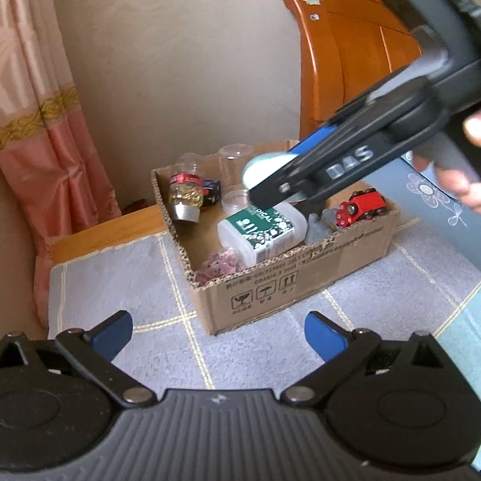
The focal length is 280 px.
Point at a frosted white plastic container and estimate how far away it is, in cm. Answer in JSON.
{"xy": [257, 234], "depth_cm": 28.1}
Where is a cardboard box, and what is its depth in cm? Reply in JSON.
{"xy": [232, 301], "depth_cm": 23.4}
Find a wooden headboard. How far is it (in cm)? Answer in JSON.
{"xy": [354, 42], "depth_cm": 63.7}
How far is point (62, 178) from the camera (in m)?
0.54
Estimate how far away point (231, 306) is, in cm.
23.8
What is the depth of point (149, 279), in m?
0.32
